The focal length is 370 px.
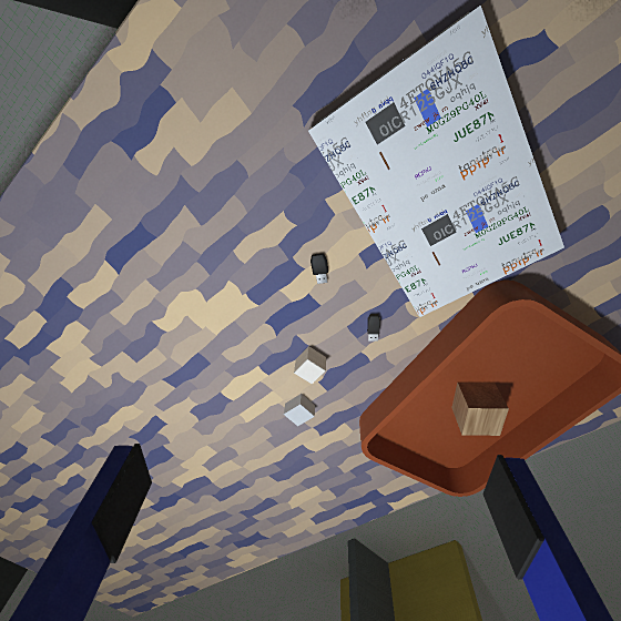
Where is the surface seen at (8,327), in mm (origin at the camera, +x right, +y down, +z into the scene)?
(-399, 23, 492)

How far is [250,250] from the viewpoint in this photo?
41.9cm

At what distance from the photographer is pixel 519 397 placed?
19.89 inches

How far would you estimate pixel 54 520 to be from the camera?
73.1cm

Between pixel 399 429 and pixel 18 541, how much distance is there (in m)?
0.837

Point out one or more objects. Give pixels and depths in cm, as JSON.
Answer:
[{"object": "block", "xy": [309, 365], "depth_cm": 46.2}, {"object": "cube", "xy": [479, 408], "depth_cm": 45.5}, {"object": "USB stick", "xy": [374, 327], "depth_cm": 45.2}, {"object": "tray", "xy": [507, 357], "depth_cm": 47.2}, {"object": "plug", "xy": [319, 267], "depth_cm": 41.7}, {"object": "book", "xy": [443, 169], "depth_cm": 33.7}]

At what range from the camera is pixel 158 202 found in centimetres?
39.6

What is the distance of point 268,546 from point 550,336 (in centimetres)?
64.1

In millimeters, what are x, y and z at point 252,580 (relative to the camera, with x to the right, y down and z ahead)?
(-323, 1499, 2072)

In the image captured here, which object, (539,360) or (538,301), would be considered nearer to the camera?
(538,301)

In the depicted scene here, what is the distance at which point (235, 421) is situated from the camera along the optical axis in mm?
562

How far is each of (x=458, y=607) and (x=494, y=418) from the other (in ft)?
5.299

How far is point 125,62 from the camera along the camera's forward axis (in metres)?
0.333

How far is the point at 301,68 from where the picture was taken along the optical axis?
32.8 cm

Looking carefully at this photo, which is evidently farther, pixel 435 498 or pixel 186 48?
pixel 435 498

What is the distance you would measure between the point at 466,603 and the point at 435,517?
0.329 meters

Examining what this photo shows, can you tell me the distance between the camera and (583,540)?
1.714 metres

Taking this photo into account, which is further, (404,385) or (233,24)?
(404,385)
